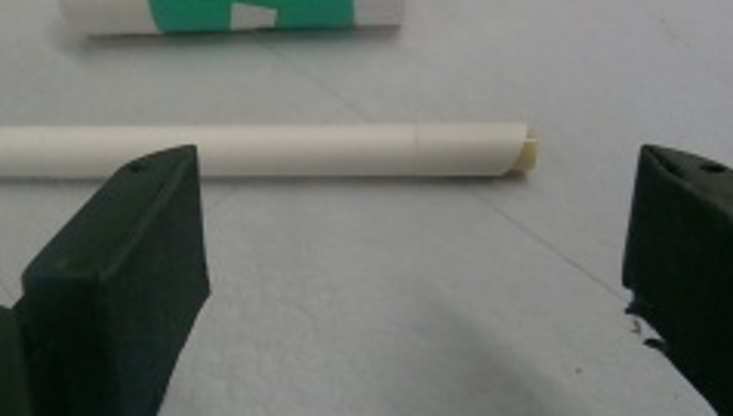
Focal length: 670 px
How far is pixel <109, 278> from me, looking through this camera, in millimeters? ~68 mm
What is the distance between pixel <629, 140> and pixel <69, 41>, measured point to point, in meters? ~0.164 m
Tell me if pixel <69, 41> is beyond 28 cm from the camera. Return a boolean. False
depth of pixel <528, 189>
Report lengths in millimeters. ~165 mm
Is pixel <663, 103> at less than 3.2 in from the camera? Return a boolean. False
